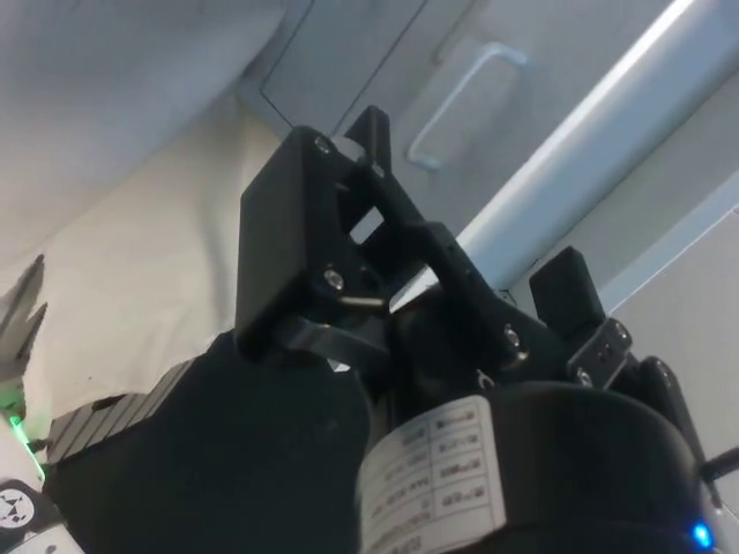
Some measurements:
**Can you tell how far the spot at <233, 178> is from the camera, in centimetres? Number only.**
71.3

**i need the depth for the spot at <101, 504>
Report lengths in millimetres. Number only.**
1091

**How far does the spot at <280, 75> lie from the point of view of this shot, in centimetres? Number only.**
57.9

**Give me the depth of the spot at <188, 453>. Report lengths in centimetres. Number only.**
118.9

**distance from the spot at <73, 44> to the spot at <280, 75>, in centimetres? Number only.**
17.9

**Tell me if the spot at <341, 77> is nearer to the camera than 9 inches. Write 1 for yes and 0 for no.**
0

